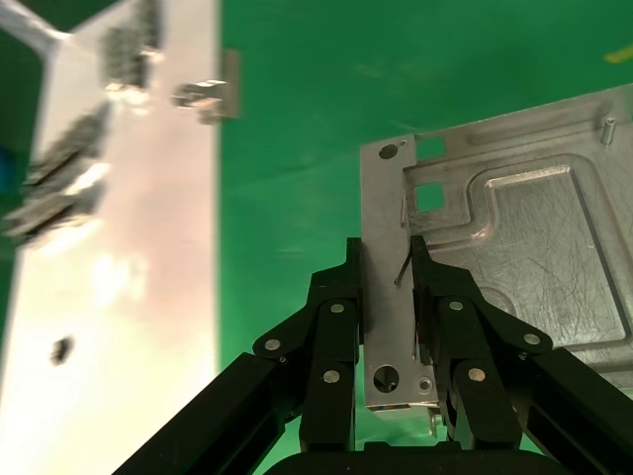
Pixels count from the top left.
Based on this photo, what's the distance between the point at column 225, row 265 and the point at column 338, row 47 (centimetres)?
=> 20.7 centimetres
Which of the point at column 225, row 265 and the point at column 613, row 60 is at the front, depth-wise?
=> The point at column 613, row 60
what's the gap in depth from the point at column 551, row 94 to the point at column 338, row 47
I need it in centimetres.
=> 9.4 centimetres
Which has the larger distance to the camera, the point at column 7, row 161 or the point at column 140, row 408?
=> The point at column 7, row 161
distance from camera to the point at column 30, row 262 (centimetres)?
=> 72.2 centimetres
